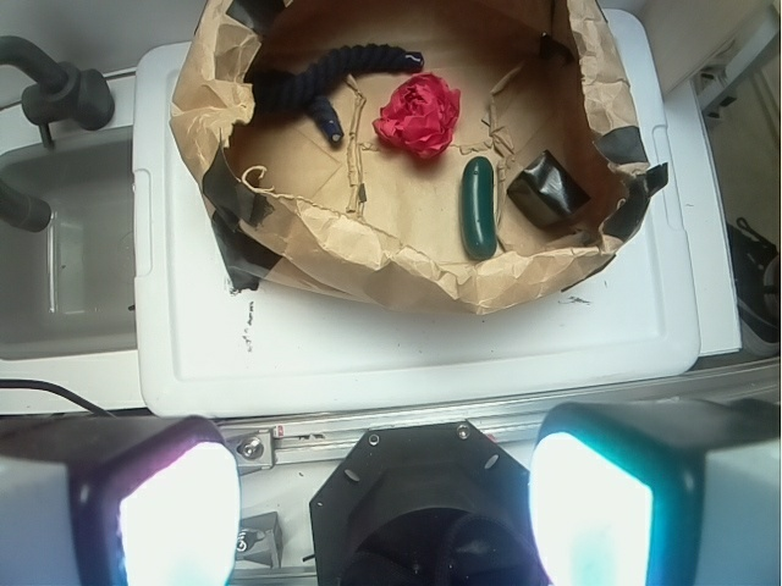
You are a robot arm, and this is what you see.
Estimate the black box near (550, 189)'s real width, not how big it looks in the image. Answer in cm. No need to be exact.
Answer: about 4 cm
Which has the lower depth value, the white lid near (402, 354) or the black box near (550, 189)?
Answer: the black box
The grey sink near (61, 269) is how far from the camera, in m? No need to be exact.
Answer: about 0.33 m
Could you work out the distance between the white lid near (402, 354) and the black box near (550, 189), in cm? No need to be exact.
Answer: about 15 cm
